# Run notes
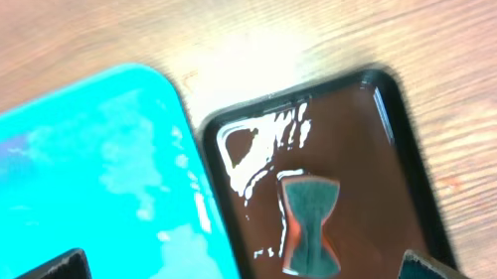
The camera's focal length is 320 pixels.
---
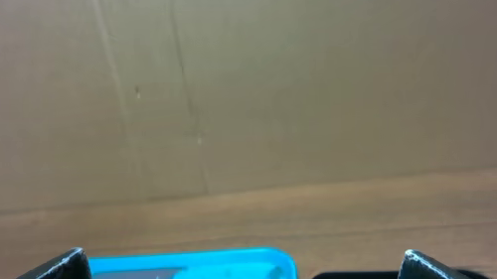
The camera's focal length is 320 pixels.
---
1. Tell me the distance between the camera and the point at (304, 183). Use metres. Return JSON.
{"answer_m": 0.657}
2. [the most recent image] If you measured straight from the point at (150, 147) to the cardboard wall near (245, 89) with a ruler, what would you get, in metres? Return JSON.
{"answer_m": 0.232}
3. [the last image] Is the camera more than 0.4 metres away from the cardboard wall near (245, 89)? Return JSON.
{"answer": true}
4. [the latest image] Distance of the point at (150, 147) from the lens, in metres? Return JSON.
{"answer_m": 0.662}
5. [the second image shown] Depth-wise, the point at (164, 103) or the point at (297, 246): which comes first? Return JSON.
{"answer": "point at (297, 246)"}
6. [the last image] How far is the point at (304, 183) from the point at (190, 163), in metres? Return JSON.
{"answer_m": 0.238}
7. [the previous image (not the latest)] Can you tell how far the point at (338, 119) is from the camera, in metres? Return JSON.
{"answer_m": 0.322}
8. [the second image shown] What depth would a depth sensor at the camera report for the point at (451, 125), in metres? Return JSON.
{"answer_m": 0.595}
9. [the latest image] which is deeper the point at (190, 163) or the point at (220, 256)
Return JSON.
{"answer": "point at (190, 163)"}
